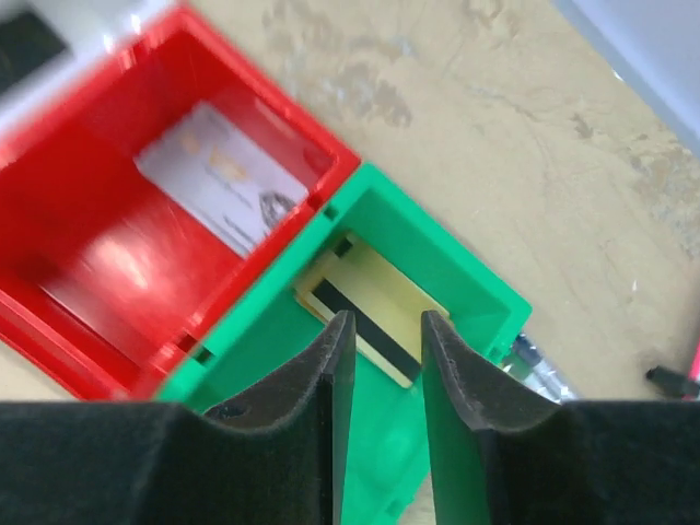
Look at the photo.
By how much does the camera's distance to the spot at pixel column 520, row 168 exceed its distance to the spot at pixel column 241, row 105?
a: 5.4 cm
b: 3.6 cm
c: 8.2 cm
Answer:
c
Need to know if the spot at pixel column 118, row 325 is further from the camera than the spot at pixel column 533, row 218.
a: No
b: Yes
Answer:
a
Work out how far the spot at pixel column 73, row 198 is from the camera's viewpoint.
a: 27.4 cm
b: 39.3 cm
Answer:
a
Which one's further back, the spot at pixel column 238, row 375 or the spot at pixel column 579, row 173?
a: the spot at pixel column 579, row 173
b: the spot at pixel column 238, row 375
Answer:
a
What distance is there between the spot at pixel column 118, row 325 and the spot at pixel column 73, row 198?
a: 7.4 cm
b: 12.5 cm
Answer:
a
